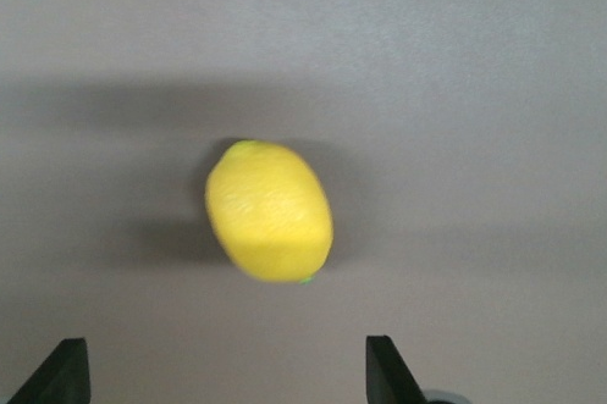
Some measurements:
the lemon at column 270, row 210 real width: 6.8cm
the lemon at column 270, row 210 z-depth: 24.2cm
